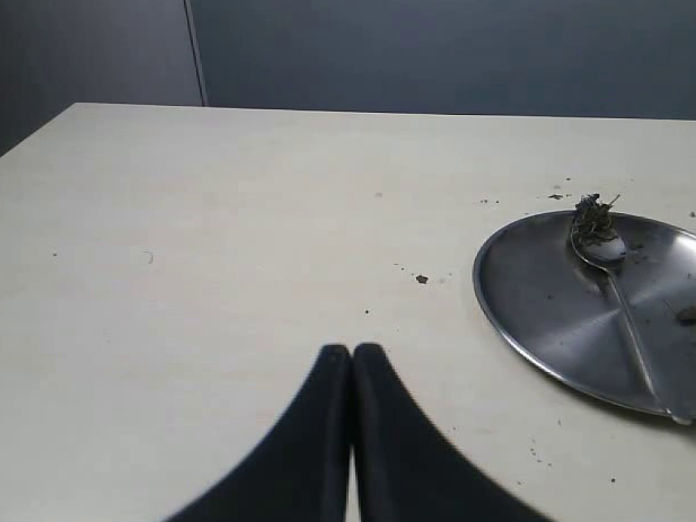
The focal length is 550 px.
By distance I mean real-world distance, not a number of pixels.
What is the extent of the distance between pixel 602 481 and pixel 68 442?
27.9 centimetres

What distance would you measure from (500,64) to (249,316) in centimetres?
67.9

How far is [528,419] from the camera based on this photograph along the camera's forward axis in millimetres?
315

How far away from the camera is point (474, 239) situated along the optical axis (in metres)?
0.45

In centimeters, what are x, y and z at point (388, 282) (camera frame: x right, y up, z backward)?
(3.0, -1.6, -41.0)

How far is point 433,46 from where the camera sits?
87.9 cm

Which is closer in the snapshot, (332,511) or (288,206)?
(332,511)

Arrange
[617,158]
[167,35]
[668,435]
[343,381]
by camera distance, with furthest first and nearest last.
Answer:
[167,35] > [617,158] > [668,435] > [343,381]

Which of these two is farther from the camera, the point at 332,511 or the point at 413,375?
the point at 413,375

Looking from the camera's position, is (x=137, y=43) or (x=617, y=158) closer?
(x=617, y=158)

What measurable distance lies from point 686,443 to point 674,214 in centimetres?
24.6

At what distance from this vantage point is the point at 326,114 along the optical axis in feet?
2.19

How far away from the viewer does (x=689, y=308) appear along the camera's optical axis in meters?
0.38

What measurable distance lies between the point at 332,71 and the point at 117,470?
777 millimetres

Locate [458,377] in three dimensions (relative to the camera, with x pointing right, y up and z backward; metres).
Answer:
(0.067, -0.070, -0.339)

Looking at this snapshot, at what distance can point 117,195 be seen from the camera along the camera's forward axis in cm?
51.4

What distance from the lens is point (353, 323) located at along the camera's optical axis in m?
0.38

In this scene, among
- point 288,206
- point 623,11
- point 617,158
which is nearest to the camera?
point 288,206

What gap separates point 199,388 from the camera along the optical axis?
0.33 m

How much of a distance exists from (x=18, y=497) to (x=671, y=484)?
0.32 metres

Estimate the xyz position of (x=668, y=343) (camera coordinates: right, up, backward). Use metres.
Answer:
(0.202, -0.052, -0.358)

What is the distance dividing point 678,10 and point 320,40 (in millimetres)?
530

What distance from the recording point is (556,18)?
2.703 ft
